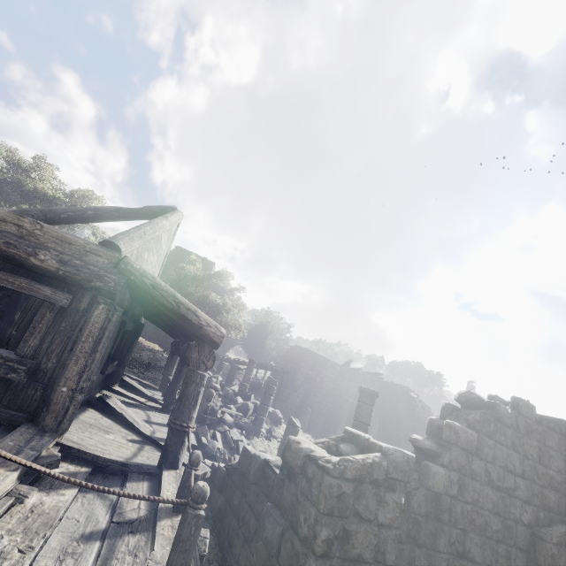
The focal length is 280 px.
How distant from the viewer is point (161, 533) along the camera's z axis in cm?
333

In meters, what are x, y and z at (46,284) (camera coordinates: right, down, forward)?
(-4.02, 0.02, 4.81)

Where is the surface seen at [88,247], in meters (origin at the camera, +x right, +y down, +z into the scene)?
(-3.54, -0.65, 5.16)

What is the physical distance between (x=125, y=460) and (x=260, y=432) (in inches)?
385

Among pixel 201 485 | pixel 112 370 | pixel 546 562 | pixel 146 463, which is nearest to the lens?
pixel 201 485

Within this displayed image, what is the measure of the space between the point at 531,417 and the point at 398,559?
4.50 m

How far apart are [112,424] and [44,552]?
3.89 m

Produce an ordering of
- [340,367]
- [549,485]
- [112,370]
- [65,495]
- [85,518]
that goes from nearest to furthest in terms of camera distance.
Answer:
[85,518] < [65,495] < [549,485] < [112,370] < [340,367]

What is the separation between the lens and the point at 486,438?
5.67m

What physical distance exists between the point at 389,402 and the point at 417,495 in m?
26.1

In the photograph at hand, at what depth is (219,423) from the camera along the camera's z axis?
11953mm

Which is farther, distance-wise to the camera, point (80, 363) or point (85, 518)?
point (80, 363)

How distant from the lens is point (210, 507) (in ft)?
23.7

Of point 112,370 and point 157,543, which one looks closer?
point 157,543

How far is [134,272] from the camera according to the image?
5348 millimetres

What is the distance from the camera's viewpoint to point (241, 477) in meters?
6.49

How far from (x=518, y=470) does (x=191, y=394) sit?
690 cm

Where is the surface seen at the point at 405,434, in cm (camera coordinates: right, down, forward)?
(1079, 1336, 2494)

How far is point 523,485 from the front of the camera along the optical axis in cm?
589

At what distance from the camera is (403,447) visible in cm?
2138

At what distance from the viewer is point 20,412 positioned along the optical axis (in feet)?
14.2

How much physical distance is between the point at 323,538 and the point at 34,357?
500cm
